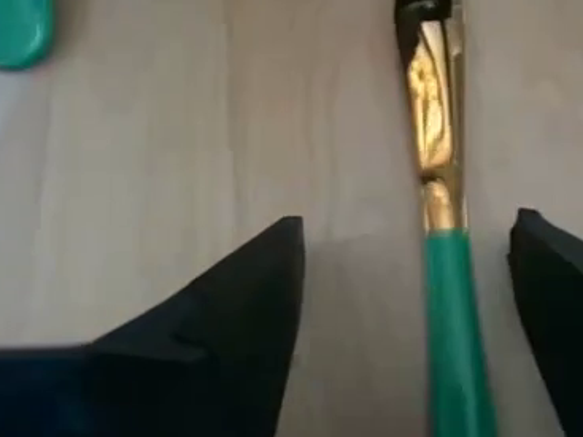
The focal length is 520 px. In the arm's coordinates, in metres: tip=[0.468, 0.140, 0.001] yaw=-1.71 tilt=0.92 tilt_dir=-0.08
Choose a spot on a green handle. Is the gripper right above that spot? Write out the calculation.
Green handle: at (451, 332)
Where the gripper would land: (410, 247)
Offset right in the image ~ 0.007 m
Offset up in the image ~ -0.019 m
Image right, in the arm's axes = (cos(yaw), sin(yaw)) = (cos(-1.71), sin(-1.71)) = (-0.139, -0.990)
Image up, in the arm's axes = (-sin(yaw), cos(yaw)) = (0.990, -0.139)
Move = offset right * image right + offset up * image up = 0.007 * (-0.139, -0.990) + (-0.019) * (0.990, -0.139) = (-0.020, -0.004) m
Target = tip + move = (0.468, 0.140) + (-0.020, -0.004) = (0.448, 0.136) m
Distance to move = sqrt((-0.020)**2 + (-0.004)**2) = 0.02040 m
Lined up (within 0.02 m)? 0.02040 >= 0.02, so no
